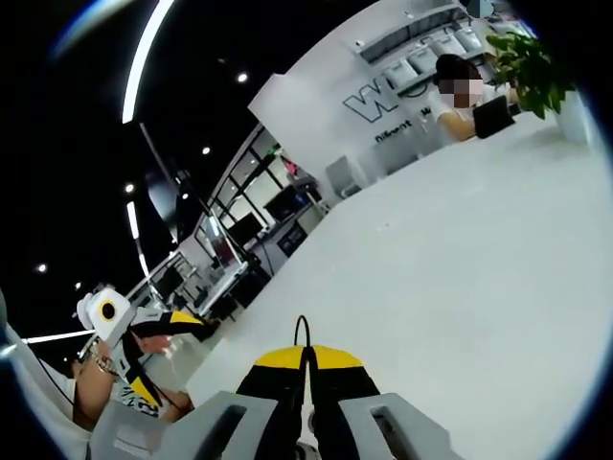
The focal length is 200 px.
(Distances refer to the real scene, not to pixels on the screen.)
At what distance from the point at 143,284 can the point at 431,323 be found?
20.079ft

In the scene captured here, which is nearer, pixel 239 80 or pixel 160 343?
pixel 160 343

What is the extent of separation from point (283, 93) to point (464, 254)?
283.5cm

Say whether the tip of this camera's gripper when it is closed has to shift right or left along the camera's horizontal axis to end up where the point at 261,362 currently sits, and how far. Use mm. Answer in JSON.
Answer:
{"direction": "left", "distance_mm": 25}

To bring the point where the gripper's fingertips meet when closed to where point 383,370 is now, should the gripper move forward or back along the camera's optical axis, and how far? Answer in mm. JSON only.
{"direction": "forward", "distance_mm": 58}

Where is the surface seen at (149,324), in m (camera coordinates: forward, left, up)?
(0.203, 0.221, -0.109)

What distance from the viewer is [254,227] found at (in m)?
3.049

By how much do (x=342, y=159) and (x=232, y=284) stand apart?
6.654 feet

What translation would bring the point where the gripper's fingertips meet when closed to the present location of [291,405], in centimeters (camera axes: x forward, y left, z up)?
(-7.3, 1.0, 0.8)

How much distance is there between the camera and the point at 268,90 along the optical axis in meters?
2.172

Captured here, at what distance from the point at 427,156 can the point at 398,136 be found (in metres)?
1.552

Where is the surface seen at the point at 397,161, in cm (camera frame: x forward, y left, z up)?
(212.2, -108.0, 102.3)

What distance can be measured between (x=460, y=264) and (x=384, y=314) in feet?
0.432

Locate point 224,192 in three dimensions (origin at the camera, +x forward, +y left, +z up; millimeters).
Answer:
(4485, 2024, 1309)

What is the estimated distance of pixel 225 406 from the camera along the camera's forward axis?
0.045 meters

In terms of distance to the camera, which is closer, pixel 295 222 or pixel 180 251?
pixel 295 222

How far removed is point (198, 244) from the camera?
5.106 m

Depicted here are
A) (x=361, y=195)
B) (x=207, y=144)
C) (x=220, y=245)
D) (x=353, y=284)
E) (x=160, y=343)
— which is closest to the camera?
(x=160, y=343)

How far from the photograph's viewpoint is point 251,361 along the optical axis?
35.9 cm

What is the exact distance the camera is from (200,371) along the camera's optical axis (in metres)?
0.452

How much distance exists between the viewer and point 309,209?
268.9cm

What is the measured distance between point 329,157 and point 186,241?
454.4cm

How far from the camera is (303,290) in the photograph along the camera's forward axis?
50.6 cm

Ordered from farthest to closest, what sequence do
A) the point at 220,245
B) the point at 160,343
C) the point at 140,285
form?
1. the point at 140,285
2. the point at 220,245
3. the point at 160,343

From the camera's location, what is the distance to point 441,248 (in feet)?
0.917

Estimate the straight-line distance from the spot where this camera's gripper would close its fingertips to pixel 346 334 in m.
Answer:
0.172

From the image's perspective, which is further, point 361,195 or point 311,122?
point 311,122
